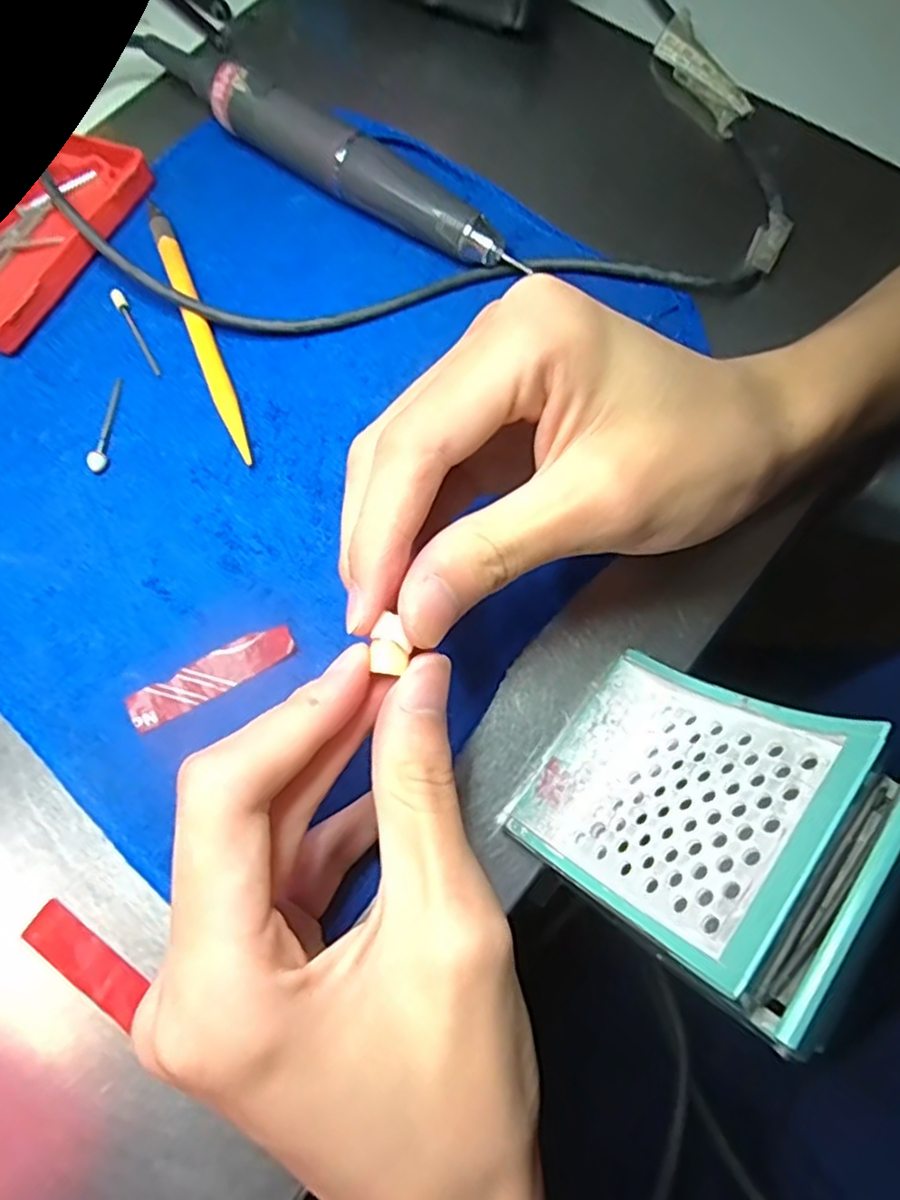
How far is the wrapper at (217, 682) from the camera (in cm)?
23.6
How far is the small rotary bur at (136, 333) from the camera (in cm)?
28.0
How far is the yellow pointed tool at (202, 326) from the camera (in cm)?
27.8
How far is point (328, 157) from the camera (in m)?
0.284
